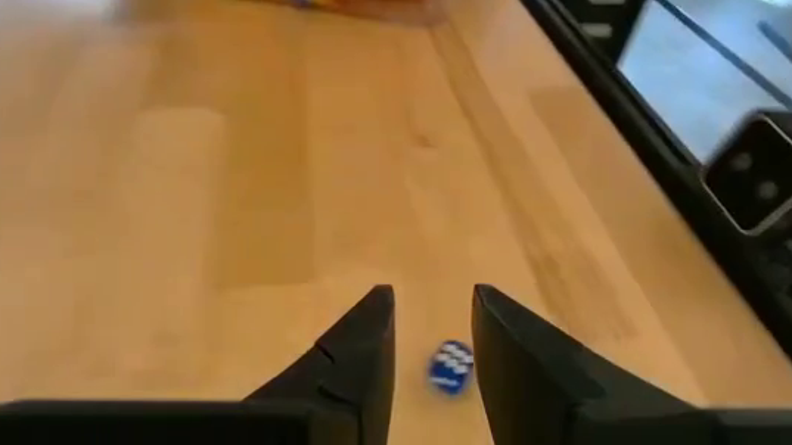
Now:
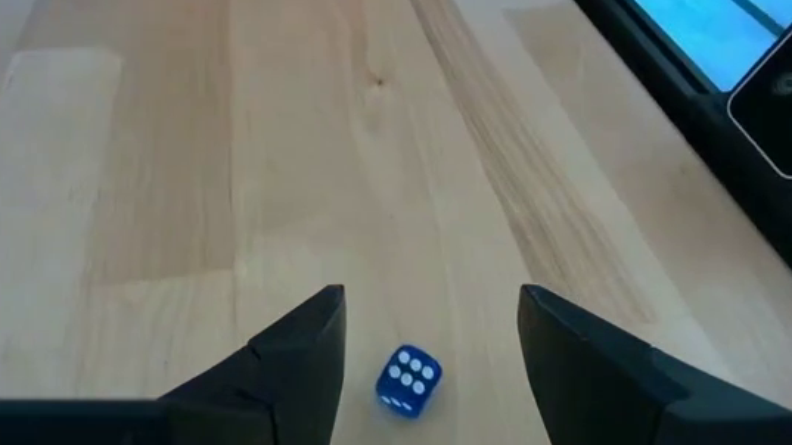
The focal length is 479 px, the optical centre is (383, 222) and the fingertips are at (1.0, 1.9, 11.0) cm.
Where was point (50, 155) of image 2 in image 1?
[175, 189]
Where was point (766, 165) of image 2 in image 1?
[729, 223]
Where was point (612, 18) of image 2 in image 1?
[614, 100]
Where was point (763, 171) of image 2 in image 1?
[728, 228]
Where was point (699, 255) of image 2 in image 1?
[676, 290]
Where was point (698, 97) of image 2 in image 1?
[681, 168]
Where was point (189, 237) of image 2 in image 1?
[283, 257]
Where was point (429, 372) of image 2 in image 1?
[468, 358]
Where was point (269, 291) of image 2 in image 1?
[344, 298]
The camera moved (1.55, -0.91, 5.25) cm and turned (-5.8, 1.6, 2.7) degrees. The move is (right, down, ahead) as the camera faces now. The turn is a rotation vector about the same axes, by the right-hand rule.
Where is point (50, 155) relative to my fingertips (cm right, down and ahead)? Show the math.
Match in image 1: (175, 189)
Lens distortion: small
Corrected for the turn = (175, 189) rotated by (5.8, -1.6, -2.7) degrees = (154, 150)
Shift in x = 154 - 50 = 104 px
Pixels from centre = 154 - 383 = -229 px
Depth = (focal length × move right - pixels from centre × move ahead) / shift = (479 × 1.55 - (-229) × 5.25) / 104 = (742.45 - (-1202.25)) / 104 = 1944.7 / 104 = 18.7 cm
Right of the camera ≈ -13.2 cm
Down from the camera ≈ -2.7 cm
Offset = (right, down, depth) - fingertips = (-13.2, -2.7, 18.7) - (1.0, 1.9, 11.0) = (-14.2, -4.6, 7.7) cm
Would closing now pinch that exact spot? no
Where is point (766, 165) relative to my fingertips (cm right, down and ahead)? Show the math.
Match in image 1: (729, 223)
Lens distortion: small
Corrected for the turn = (729, 223) rotated by (5.8, -1.6, -2.7) degrees = (710, 159)
Shift in x = 710 - 766 = -56 px
Pixels from centre = 710 - 383 = 327 px
Depth = (focal length × move right - pixels from centre × move ahead) / shift = (479 × 1.55 - 327 × 5.25) / (-56) = (742.45 - 1716.75) / (-56) = -974.3 / (-56) = 17.4 cm
Right of the camera ≈ 14.1 cm
Down from the camera ≈ -2.1 cm
Offset = (right, down, depth) - fingertips = (14.1, -2.1, 17.4) - (1.0, 1.9, 11.0) = (13.1, -4.0, 6.4) cm
Would closing now pinch that exact spot? no
